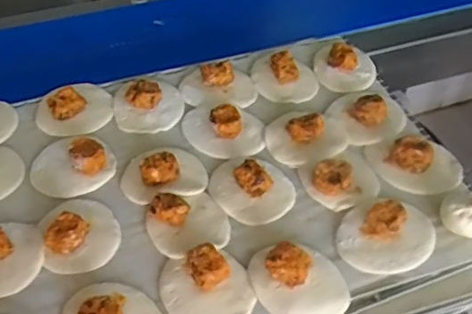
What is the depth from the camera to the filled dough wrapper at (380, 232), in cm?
60.3
